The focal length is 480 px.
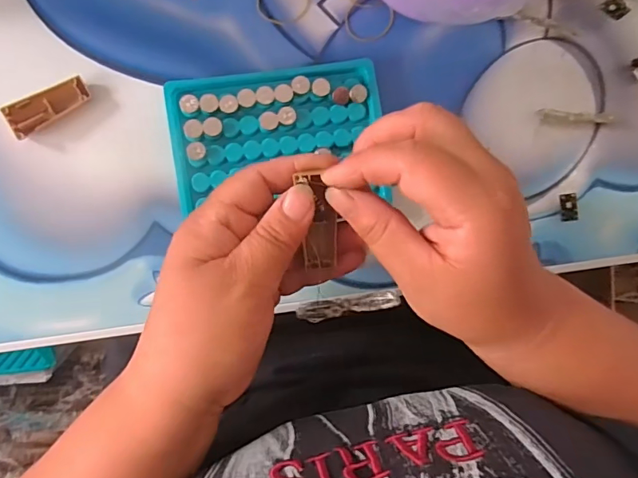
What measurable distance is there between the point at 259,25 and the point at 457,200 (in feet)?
0.614

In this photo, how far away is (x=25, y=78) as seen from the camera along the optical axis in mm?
272

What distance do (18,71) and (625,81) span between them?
0.404 meters

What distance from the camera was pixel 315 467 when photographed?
0.204 m

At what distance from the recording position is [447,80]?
0.320m

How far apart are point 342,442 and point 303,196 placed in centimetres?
11.1

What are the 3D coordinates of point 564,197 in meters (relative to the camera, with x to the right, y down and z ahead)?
(0.164, -0.029, 0.332)

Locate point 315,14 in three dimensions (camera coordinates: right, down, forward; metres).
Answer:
(-0.003, -0.148, 0.305)

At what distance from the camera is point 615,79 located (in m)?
0.345

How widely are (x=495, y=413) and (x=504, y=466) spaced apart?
31 mm

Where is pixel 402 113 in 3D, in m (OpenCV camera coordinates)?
(0.037, -0.056, 0.212)

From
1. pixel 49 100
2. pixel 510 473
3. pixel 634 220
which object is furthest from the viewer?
pixel 634 220

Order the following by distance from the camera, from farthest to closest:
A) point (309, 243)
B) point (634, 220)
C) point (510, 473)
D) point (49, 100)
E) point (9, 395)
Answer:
point (9, 395), point (634, 220), point (49, 100), point (309, 243), point (510, 473)

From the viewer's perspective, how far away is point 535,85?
33.9 centimetres

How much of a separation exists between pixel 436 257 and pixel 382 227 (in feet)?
0.086

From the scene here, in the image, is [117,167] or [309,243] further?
[117,167]

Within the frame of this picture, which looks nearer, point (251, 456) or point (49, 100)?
point (251, 456)

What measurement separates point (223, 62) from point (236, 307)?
173 mm

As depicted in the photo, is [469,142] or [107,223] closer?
[469,142]

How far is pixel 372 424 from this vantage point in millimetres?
226

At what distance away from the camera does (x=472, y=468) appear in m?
0.195

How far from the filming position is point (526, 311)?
221 millimetres

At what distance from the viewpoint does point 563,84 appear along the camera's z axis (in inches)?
13.42
